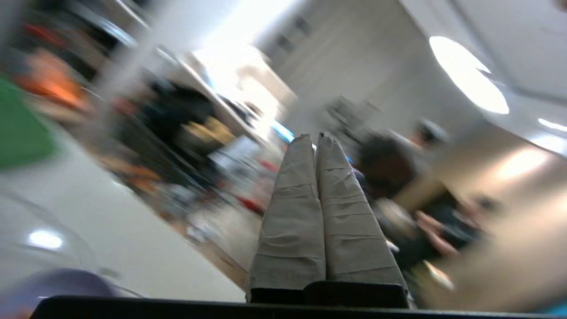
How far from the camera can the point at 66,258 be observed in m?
0.569

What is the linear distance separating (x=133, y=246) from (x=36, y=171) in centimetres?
26.5

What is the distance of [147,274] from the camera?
0.672m

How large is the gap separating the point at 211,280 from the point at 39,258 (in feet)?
1.309

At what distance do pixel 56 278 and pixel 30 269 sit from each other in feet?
0.140

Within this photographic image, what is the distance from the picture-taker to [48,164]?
656 mm

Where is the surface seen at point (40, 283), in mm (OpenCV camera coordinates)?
(-440, 222, 513)

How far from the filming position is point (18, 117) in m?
0.657

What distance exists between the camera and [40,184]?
61.9 cm

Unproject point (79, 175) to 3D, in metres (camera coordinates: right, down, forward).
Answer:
(-0.506, 0.035, 0.702)

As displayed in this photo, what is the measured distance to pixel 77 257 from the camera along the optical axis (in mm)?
584

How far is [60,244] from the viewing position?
576 mm

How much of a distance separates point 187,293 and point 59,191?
0.384 metres

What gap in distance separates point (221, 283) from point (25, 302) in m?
0.437

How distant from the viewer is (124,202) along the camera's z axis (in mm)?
750

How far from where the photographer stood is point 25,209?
0.570 meters

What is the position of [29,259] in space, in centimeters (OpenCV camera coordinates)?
(-46.9, 18.2, 52.5)

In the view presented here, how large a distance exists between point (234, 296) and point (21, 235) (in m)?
0.519
